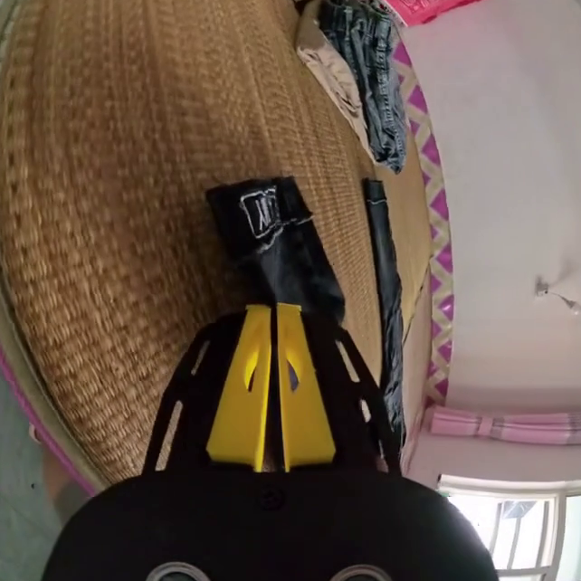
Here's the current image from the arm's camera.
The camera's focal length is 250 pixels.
Tell me how far it is between point (155, 147) and point (161, 317). I need it in metres.
0.102m
How much farther than point (166, 212) is point (443, 445) from the camera? I need it in metres.
1.467m
How much distance separates the camera from point (161, 317)? I need it in metres.
0.133m
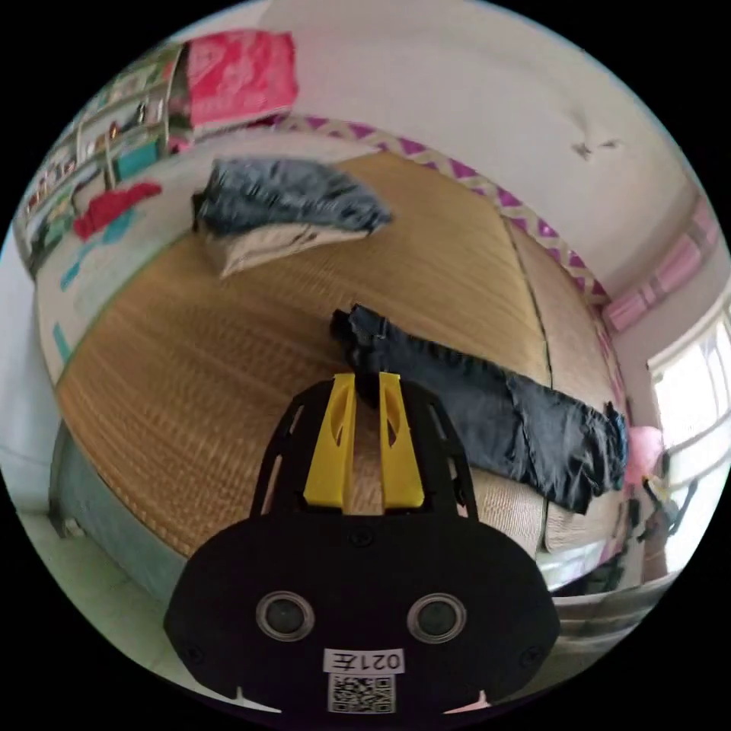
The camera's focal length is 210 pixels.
Tell me how far it is between point (529, 407) and point (481, 457). I need it in metres.
0.171m
How much farther than point (365, 423) is point (552, 371) from the camera? I need it in metres.
0.192m
How much distance separates the camera from point (481, 457)? I need it in metres.
0.269m
